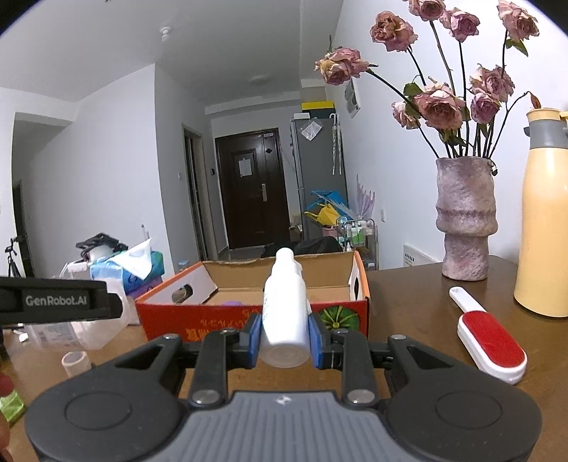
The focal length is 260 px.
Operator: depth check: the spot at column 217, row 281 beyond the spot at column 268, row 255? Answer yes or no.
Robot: no
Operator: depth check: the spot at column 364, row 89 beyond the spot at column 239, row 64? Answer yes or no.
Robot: no
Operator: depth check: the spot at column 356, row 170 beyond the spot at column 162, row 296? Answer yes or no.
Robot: yes
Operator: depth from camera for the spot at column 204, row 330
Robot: about 0.33 m
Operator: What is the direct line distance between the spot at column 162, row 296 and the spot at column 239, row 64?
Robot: about 3.50 m
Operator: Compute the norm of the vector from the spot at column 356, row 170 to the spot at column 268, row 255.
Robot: about 1.41 m
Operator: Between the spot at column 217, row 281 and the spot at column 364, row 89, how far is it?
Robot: about 1.84 m
